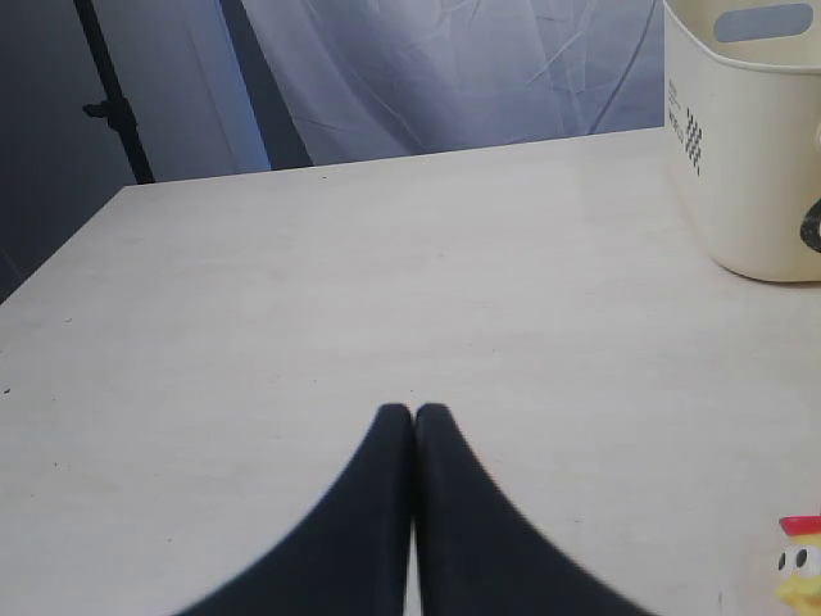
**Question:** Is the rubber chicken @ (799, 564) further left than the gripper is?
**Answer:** no

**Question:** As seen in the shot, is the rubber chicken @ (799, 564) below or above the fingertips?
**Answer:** below

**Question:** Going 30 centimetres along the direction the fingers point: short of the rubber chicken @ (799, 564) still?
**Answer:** no

